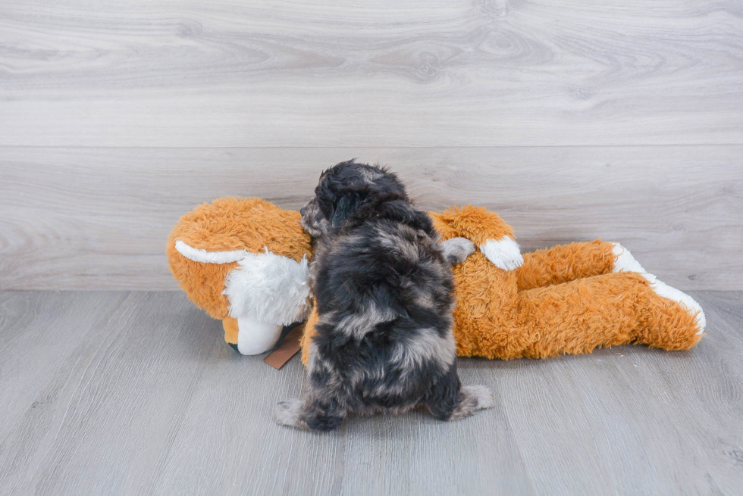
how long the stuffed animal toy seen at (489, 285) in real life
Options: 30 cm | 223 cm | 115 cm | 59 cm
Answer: 59 cm
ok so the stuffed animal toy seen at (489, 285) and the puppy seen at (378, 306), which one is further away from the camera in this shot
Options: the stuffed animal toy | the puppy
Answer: the stuffed animal toy
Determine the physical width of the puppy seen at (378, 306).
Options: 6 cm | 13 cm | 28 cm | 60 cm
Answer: 13 cm
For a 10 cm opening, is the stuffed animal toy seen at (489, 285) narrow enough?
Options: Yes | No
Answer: No
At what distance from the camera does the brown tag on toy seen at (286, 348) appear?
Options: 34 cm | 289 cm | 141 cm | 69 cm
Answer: 69 cm
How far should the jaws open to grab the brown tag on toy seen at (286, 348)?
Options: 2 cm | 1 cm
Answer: 2 cm
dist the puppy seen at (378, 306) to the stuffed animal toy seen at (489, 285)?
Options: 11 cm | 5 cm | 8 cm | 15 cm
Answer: 15 cm
